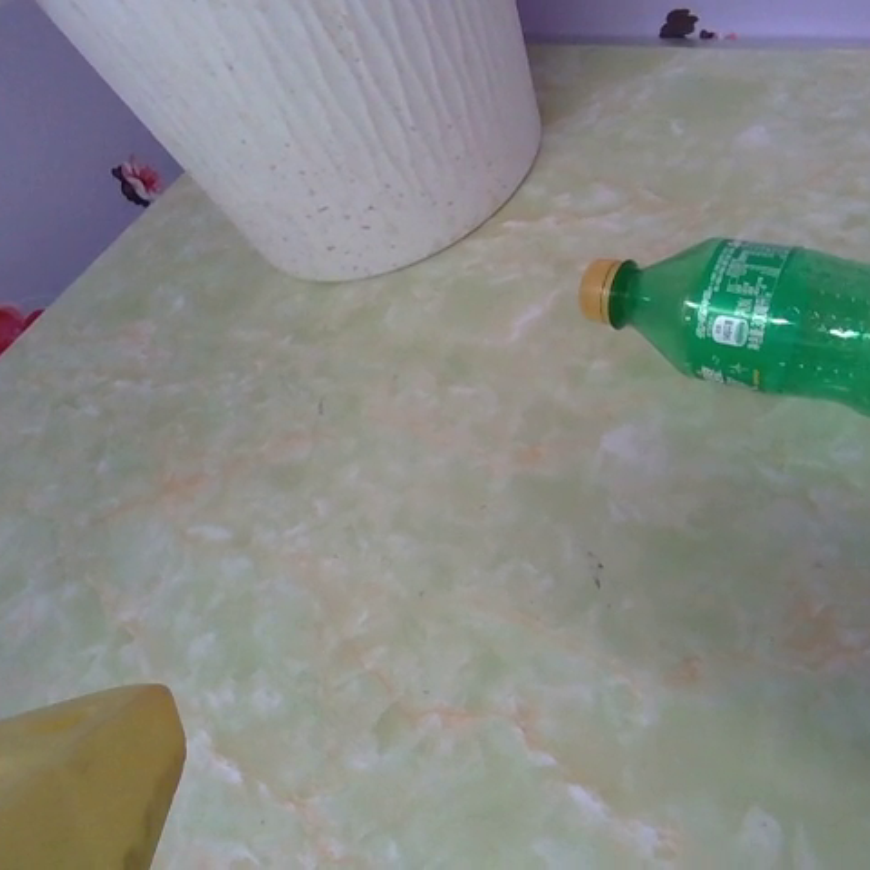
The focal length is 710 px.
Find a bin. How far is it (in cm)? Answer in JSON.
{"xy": [332, 127], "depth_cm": 35.3}
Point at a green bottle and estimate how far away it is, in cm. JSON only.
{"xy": [803, 327], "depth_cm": 26.2}
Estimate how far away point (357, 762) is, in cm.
27.9
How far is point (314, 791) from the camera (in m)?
0.28
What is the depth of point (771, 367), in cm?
27.5
